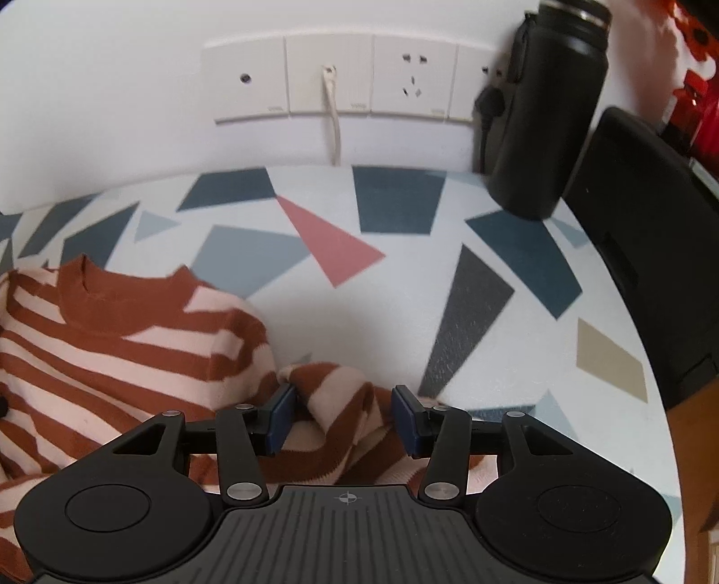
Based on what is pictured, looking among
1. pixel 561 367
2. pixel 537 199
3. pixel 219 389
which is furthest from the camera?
pixel 537 199

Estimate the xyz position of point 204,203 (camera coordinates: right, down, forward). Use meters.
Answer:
(-0.145, -0.116, 0.319)

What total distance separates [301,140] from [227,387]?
289 millimetres

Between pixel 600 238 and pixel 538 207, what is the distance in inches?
3.64

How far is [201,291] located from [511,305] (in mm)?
238

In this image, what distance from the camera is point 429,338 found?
224 mm

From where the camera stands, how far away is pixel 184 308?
223 millimetres

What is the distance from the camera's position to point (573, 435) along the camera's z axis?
178 mm

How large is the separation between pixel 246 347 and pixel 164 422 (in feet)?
0.342

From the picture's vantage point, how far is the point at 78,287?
0.786 ft

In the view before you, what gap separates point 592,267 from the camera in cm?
27.2

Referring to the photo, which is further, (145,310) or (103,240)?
(103,240)

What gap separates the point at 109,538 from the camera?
0.037 meters

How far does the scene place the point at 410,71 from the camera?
27.0 centimetres

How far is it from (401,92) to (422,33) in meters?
0.072

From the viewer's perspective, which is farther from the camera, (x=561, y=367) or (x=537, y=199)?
(x=537, y=199)

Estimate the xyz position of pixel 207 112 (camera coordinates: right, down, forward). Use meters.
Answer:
(-0.151, -0.224, 0.305)

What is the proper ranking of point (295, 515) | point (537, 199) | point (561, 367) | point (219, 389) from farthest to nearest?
point (537, 199)
point (561, 367)
point (219, 389)
point (295, 515)

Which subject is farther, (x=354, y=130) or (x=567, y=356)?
(x=354, y=130)

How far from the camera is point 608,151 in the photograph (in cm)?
25.5

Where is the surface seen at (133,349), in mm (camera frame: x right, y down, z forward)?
(-149, 26, 205)

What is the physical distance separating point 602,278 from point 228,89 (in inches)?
17.14

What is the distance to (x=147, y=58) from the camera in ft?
0.780
